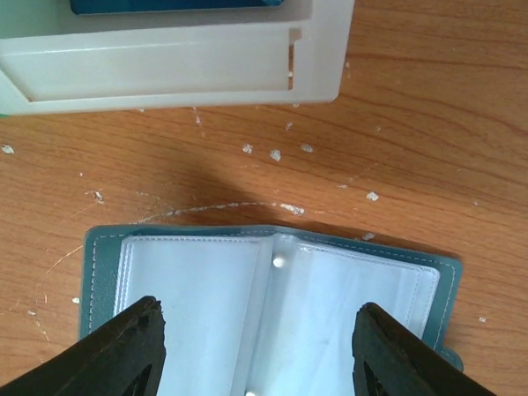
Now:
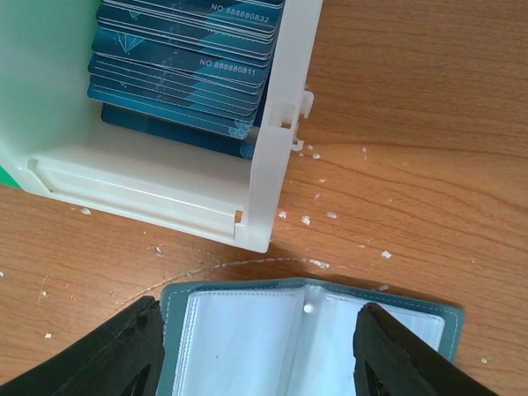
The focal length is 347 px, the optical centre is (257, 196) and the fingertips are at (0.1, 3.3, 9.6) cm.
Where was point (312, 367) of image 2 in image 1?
[283, 330]
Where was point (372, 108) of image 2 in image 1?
[358, 11]
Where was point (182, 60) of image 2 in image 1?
out of view
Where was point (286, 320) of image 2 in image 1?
[249, 273]
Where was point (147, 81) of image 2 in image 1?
out of view
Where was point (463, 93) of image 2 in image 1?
out of view
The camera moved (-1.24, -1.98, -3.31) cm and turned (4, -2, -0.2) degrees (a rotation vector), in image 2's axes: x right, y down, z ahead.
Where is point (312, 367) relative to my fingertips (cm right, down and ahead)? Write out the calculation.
In image 1: (283, 330)
Lens distortion: small
Corrected for the turn = (283, 330) rotated by (-4, 2, 0.2) degrees = (296, 359)
Parallax in x = 296 − 312 = -16 px
Pixels from centre = 296 − 257 = 39 px
Depth = (focal length × move right − pixels from centre × move ahead) ÷ parallax = (347 × (-1.24) − 39 × (-3.31)) ÷ (-16) = (-430.28 − (-129.09)) ÷ (-16) = -301.19 ÷ (-16) = 18.8 cm
Right of the camera = (x − centre x) × depth ÷ focal length = (312 − 257) × 18.8 ÷ 347 = 3.0 cm
Down from the camera = (y − centre y) × depth ÷ focal length = (367 − 196) × 18.8 ÷ 347 = 9.3 cm
From the fingertips = (right, down, depth) − fingertips = (3.0, 9.3, 18.8) − (0.1, 3.3, 9.6) = (2.9, 6.0, 9.2) cm
Between the fingers? no
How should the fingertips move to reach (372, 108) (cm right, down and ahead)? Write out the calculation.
In image 1: (358, 11)
Lens distortion: small
Corrected for the turn = (358, 11) rotated by (-4, 2, 0.2) degrees = (368, 40)
Parallax in y = 40 − 108 = -68 px
Pixels from centre = 40 − 196 = -156 px
Depth = (focal length × move down − pixels from centre × move ahead) ÷ parallax = (347 × (-1.98) − (-156) × (-3.31)) ÷ (-68) = (-687.06 − 516.36) ÷ (-68) = -1203.42 ÷ (-68) = 17.7 cm
Right of the camera = (x − centre x) × depth ÷ focal length = (372 − 257) × 17.7 ÷ 347 = 5.9 cm
Down from the camera = (y − centre y) × depth ÷ focal length = (108 − 196) × 17.7 ÷ 347 = -4.5 cm
From the fingertips = (right, down, depth) − fingertips = (5.9, -4.5, 17.7) − (0.1, 3.3, 9.6) = (5.8, -7.8, 8.1) cm
Between the fingers? no
